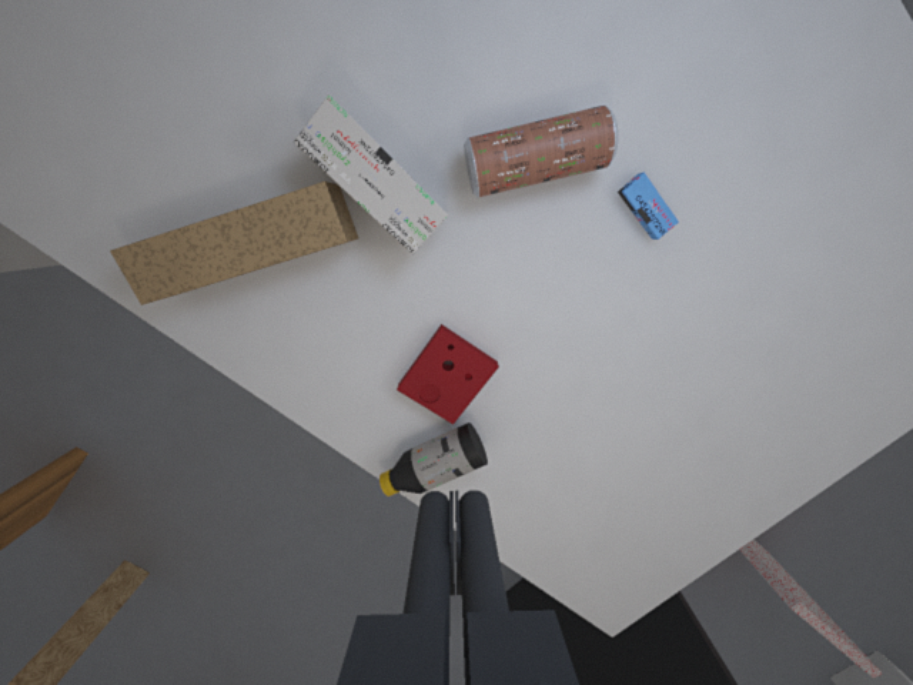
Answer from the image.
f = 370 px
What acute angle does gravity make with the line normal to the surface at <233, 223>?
0°
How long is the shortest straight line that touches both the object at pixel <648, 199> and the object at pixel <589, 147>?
1.3 in
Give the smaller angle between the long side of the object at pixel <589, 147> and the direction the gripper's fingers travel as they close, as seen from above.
12°
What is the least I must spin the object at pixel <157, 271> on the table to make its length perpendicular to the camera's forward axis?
16°
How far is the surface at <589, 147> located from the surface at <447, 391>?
11.3 in
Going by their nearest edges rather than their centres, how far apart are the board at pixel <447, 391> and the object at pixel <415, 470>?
0.2 in
